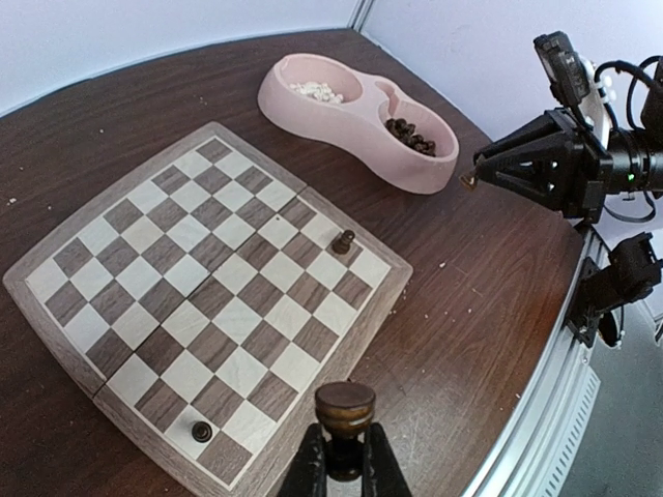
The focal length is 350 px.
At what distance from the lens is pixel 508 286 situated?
433 mm

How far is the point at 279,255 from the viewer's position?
0.313 metres

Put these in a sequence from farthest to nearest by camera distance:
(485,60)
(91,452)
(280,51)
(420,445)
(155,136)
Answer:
(485,60)
(280,51)
(155,136)
(420,445)
(91,452)

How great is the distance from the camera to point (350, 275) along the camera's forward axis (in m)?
0.328

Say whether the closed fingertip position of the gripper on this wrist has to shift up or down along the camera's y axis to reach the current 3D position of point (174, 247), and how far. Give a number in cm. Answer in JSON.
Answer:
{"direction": "up", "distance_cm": 6.2}

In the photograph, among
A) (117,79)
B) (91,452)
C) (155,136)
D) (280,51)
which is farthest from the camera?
(280,51)

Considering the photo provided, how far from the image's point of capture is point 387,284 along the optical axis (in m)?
0.338

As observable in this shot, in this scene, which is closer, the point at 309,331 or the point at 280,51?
the point at 309,331

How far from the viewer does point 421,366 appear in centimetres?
33.3

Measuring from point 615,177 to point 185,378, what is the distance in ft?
1.241

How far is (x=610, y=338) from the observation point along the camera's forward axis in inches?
18.19

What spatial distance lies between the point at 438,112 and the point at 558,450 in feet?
1.942

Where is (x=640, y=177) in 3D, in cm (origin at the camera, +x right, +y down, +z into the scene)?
(25.6, -6.9, 21.7)

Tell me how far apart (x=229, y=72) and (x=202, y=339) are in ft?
1.360

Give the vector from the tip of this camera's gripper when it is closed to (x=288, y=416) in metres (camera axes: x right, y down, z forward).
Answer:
(-0.041, 0.068, 0.153)

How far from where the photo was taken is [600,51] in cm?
43.4

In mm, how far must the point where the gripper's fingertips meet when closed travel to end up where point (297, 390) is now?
177

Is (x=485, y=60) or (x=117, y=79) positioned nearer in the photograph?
(x=117, y=79)

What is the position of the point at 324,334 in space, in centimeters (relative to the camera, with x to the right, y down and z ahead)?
(-1.4, 6.4, 29.0)

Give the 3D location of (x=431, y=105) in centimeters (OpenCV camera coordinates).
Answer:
(17.4, -29.7, 61.5)

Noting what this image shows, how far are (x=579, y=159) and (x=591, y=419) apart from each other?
37.4cm

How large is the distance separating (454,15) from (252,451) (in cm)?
81.6

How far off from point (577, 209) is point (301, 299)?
246 mm

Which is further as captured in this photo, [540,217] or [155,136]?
[540,217]

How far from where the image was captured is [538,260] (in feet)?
1.604

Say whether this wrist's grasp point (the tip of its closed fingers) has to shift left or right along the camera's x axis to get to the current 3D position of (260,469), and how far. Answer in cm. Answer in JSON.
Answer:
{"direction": "left", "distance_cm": 6.0}

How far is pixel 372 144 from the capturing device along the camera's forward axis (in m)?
0.433
